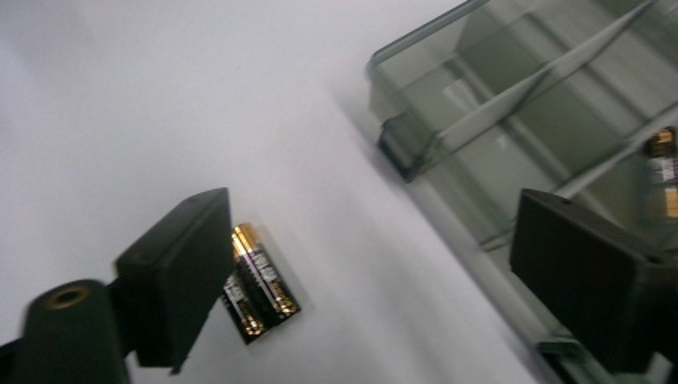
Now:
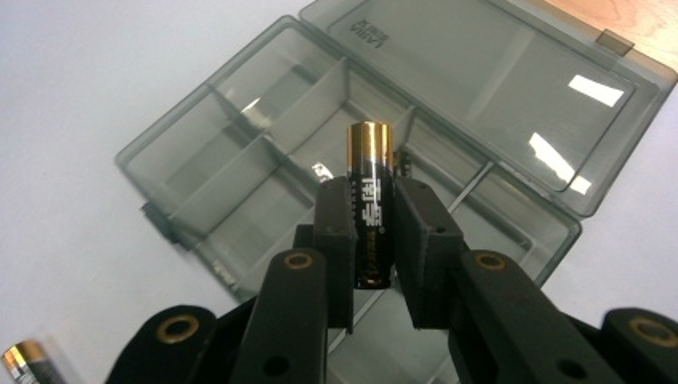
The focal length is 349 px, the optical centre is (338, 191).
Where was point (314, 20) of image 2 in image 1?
out of view
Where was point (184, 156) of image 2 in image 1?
[403, 80]
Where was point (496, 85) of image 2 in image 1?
out of view
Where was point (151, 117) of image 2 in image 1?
[359, 33]
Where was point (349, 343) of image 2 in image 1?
hidden
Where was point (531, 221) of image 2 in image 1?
out of view
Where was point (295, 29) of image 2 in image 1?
out of view
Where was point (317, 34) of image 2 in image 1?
out of view
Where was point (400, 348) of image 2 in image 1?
hidden
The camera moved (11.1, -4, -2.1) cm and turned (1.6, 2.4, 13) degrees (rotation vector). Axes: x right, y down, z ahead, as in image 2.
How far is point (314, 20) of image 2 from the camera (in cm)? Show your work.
In image 1: out of view, so can't triangulate
Depth ≈ 23.6 cm
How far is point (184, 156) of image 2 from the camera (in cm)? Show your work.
In image 1: (403, 80)
Lens distortion: small
With the camera's turn undone = (403, 80) rotated by (-1.6, -2.4, -13) degrees = (363, 81)
Shift in x = 363 − 184 = 179 px
Pixels from centre = 363 − 338 = 25 px
Depth = (focal length × move right − pixels from centre × move ahead) ÷ shift = (349 × 11.1 − 25 × (-2.1)) ÷ 179 = (3873.9 − (-52.5)) ÷ 179 = 3926.4 ÷ 179 = 21.9 cm
